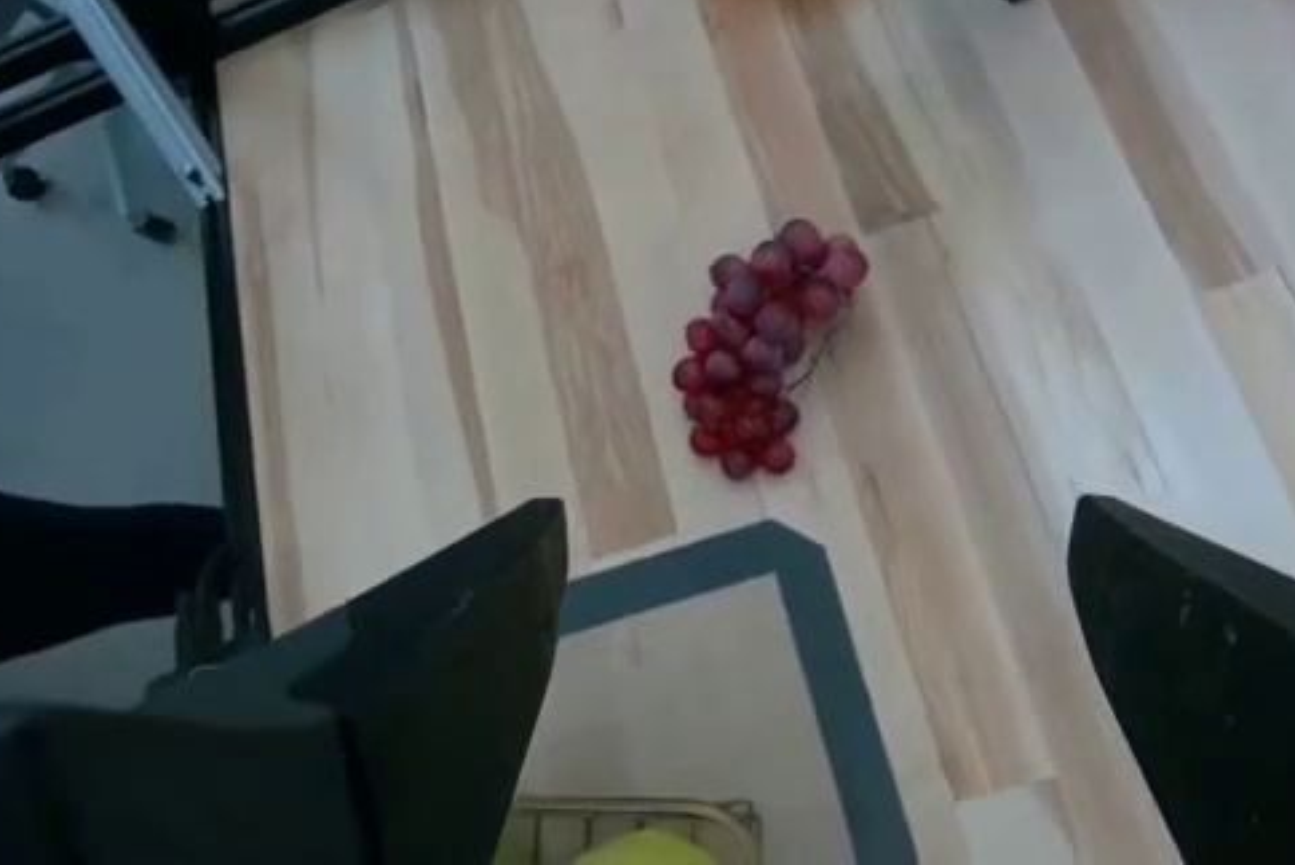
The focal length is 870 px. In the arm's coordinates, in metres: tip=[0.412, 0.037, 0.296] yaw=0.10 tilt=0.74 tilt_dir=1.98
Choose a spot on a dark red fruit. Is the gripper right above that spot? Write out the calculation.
Dark red fruit: at (779, 453)
Going straight down, the gripper lands at: (947, 653)
Error right in the picture ≈ -0.070 m
Error up in the picture ≈ 0.090 m
Picture right, in the arm's axes = (cos(yaw), sin(yaw)) = (cos(0.10), sin(0.10)) = (0.995, 0.100)
Picture up, in the arm's axes = (-sin(yaw), cos(yaw)) = (-0.100, 0.995)
Move = error right × picture right + error up × picture up = -0.070 × (0.995, 0.100) + 0.090 × (-0.100, 0.995) = (-0.079, 0.083) m
New position = tip + move = (0.412, 0.037) + (-0.079, 0.083) = (0.333, 0.120) m
Length of the move = √((-0.079)² + 0.083²) = 0.115 m
Lined up (within 0.02 m)? 0.115 ≥ 0.02, so no
